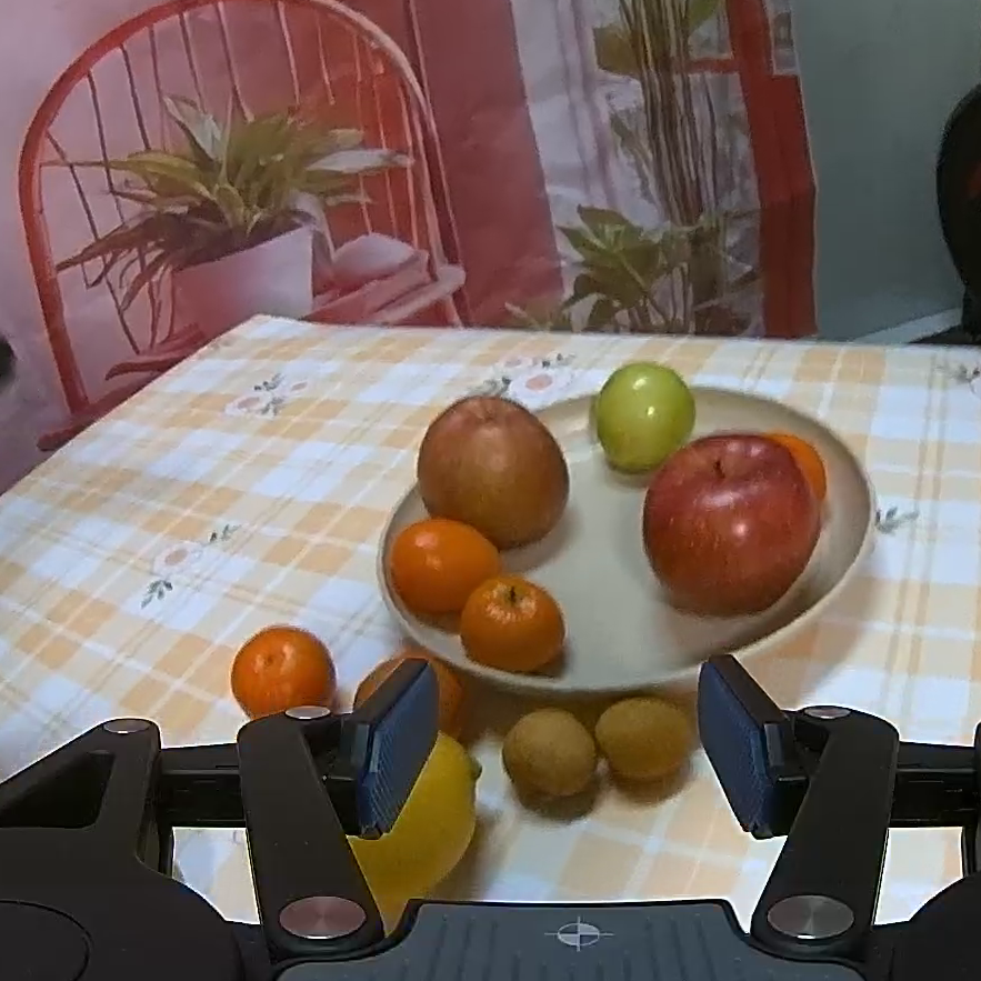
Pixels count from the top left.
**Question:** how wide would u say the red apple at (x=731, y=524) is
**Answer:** 5.9 centimetres

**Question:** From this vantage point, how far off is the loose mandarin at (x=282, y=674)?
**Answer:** 27.0 centimetres

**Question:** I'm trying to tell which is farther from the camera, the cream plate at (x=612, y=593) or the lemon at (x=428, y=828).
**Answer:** the cream plate

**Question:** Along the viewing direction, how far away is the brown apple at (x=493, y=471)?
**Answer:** 32.2 centimetres

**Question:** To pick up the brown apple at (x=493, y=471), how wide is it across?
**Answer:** 6.5 centimetres

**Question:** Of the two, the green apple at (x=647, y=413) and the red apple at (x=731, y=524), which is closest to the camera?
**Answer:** the red apple

